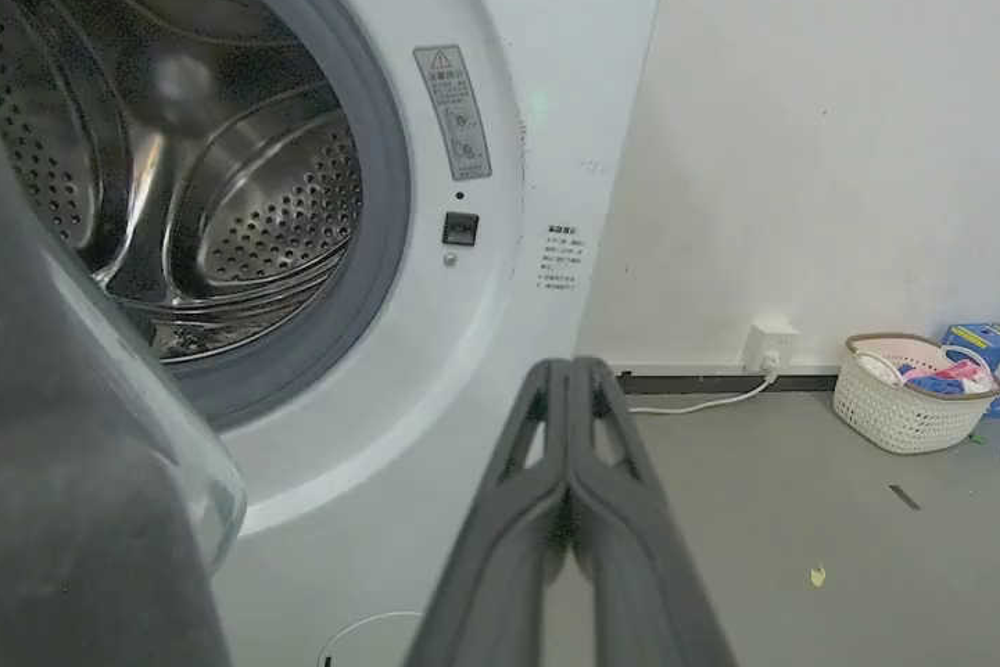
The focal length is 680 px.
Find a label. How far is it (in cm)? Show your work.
Pixel: (441, 57)
Endpoints: (435, 46), (477, 178)
Apparent size = √((477 - 435)² + (178 - 46)²) = 139 px
Physical size ≈ 8.0 cm
Depth = focal length · physical size / apparent size = 680 · 8.0 / 139 = 39.1 cm
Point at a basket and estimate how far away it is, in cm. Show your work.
Pixel: (916, 422)
Endpoints: (837, 377), (984, 413)
Apparent size = √((984 - 837)² + (413 - 377)²) = 151 px
Physical size ≈ 28.1 cm
Depth = focal length · physical size / apparent size = 680 · 28.1 / 151 = 126.5 cm
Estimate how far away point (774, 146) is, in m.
1.106
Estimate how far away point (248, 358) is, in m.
0.448
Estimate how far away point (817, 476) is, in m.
1.170
